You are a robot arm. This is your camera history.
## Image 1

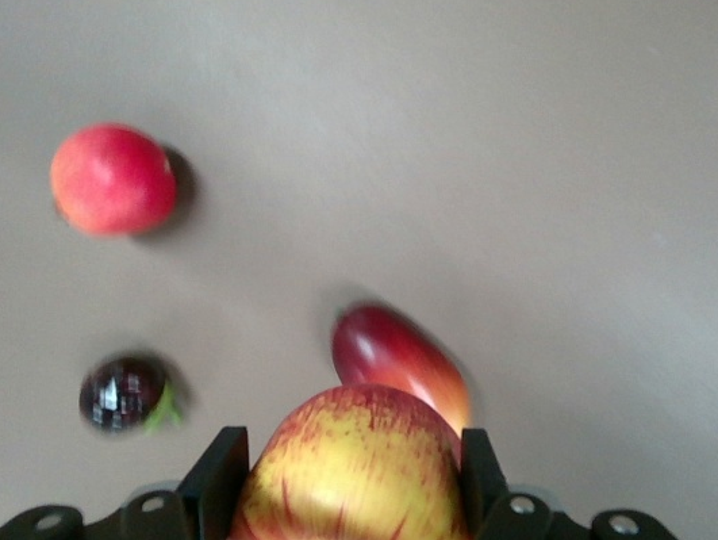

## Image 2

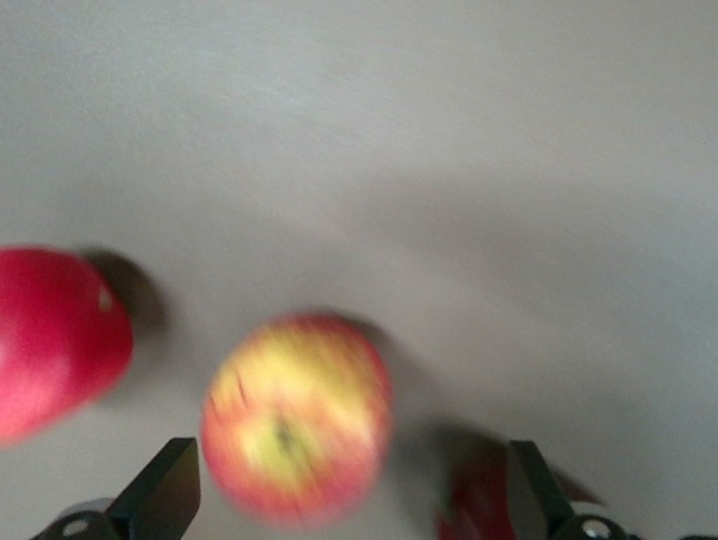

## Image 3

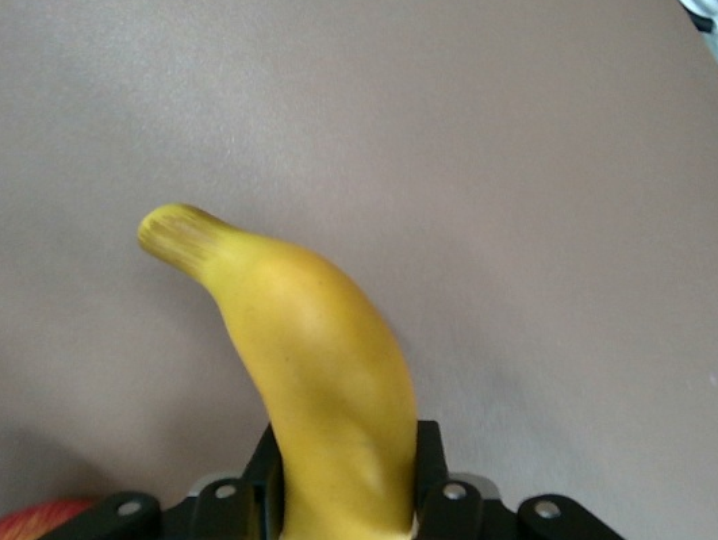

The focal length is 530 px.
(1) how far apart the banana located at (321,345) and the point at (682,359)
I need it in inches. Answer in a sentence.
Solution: I'd say 7.9 inches.
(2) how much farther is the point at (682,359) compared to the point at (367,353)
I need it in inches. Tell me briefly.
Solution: By about 4.4 inches.
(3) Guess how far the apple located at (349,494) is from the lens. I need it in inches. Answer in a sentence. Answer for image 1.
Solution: The camera is 5.1 inches from the apple located at (349,494).
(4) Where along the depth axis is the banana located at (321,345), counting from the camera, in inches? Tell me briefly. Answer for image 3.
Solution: 5.1 inches from the camera.
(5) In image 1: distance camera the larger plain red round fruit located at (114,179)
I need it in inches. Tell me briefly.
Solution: Estimated at 13.9 inches.
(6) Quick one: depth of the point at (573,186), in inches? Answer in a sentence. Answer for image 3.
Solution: It's roughly 8.9 inches from the lens.
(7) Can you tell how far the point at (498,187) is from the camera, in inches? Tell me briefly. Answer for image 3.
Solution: Maybe 8.8 inches.
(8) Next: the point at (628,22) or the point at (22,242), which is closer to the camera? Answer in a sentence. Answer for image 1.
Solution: That would be the point at (628,22).
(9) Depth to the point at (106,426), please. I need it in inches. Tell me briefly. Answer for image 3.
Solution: Approximately 8.4 inches.
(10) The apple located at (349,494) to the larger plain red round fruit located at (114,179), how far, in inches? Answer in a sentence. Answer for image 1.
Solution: I'd say 11.7 inches.
